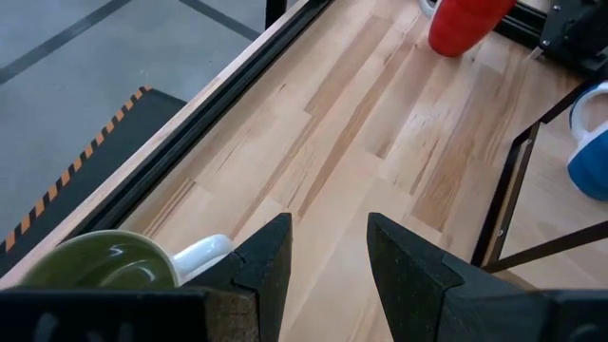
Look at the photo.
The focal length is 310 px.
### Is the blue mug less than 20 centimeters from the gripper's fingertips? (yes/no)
No

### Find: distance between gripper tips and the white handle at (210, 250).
13.3 centimeters

